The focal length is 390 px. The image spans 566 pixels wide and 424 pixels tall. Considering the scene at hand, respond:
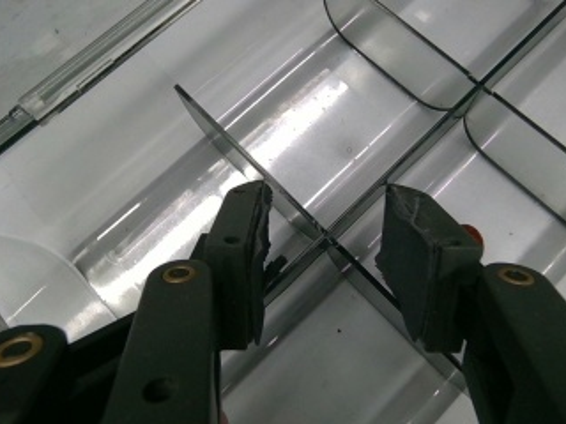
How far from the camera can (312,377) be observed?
0.109 meters

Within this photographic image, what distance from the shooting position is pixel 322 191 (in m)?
0.123

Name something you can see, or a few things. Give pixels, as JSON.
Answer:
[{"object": "thin clear divider", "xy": [220, 128]}]

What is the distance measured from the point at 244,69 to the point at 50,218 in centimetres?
8.3

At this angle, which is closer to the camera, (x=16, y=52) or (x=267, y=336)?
(x=267, y=336)

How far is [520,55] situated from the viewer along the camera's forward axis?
0.414 ft

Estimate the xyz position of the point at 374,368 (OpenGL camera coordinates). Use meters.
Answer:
(0.026, -0.045, -0.109)

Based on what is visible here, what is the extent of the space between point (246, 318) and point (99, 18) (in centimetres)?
14.0

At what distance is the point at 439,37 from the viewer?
13.5 cm

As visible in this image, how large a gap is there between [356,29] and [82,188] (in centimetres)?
10.7

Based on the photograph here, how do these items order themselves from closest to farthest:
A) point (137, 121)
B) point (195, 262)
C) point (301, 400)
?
point (195, 262) < point (301, 400) < point (137, 121)

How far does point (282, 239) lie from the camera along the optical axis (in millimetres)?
119

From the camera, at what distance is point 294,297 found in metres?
0.115

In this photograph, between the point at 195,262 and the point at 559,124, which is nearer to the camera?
the point at 195,262

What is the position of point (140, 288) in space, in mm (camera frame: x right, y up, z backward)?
(-44, -24, -120)

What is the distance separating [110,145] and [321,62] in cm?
7.9

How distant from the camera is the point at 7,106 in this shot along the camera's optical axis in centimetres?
14.3

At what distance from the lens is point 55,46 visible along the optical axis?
14.8cm
